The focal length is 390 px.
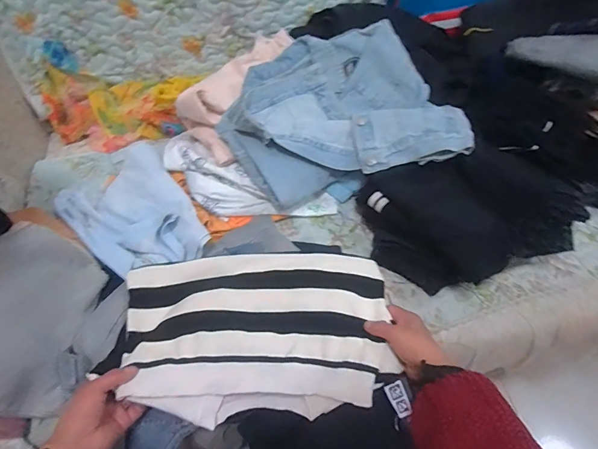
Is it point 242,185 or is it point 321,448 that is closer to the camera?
point 321,448

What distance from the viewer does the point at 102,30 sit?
0.805m

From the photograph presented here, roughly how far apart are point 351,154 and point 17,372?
0.574 metres

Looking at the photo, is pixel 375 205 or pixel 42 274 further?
pixel 375 205

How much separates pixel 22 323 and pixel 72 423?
0.152m

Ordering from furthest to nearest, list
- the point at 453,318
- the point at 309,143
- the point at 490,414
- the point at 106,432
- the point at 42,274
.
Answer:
the point at 309,143 > the point at 453,318 > the point at 42,274 > the point at 106,432 > the point at 490,414

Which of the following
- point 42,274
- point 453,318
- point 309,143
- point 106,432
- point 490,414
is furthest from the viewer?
point 309,143

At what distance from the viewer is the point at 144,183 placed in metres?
0.704

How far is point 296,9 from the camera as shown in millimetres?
841

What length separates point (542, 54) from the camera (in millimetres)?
679

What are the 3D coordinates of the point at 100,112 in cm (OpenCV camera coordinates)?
(-42.3, -23.9, 82.5)

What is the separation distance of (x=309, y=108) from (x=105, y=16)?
0.466m

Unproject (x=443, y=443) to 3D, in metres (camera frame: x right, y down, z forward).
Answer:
(0.135, 0.205, 0.362)

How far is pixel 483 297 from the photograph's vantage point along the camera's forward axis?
62.0 cm

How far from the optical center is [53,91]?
793mm

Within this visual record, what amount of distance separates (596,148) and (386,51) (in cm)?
40.3

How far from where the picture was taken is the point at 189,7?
2.621 feet

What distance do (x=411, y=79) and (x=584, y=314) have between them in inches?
19.41

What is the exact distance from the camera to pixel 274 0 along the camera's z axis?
81.6cm

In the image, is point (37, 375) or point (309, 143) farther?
point (309, 143)

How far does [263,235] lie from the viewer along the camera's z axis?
0.647 metres

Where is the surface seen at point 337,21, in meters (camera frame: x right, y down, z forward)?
(0.078, -0.414, 0.790)

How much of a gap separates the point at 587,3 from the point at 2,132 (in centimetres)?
109.5
